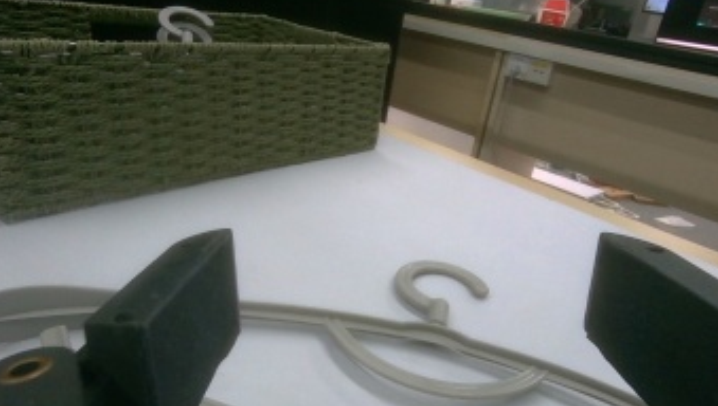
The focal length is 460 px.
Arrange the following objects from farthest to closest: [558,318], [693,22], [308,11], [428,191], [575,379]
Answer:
[693,22], [308,11], [428,191], [558,318], [575,379]

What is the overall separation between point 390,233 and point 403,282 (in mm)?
74

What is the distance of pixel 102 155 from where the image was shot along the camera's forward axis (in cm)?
35.6

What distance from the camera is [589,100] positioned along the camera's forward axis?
53.56 inches

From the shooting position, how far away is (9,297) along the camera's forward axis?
23.1 centimetres

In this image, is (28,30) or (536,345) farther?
(28,30)

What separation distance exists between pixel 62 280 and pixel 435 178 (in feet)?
1.149

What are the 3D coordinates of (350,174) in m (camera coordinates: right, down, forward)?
(-0.008, -0.029, 0.485)

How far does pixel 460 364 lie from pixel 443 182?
27.1 centimetres

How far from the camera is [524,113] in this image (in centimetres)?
156.3

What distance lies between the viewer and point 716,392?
2.87 inches

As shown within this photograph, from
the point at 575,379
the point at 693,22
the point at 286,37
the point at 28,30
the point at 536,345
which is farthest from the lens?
the point at 693,22

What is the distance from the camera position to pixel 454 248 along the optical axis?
0.367 meters

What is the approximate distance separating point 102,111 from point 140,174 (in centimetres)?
5.8

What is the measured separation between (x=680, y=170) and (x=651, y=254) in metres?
1.370

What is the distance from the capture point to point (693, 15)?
1.390 meters

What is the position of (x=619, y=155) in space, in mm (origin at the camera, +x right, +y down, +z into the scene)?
(765, -139, 1333)

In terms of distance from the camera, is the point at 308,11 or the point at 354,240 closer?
the point at 354,240

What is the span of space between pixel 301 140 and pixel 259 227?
14.7 cm

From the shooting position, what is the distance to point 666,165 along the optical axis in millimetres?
1229

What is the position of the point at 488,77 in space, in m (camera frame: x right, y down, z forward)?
(0.473, -0.459, 1.688)

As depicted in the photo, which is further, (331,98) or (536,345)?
(331,98)

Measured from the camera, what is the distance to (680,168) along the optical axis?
1201 mm
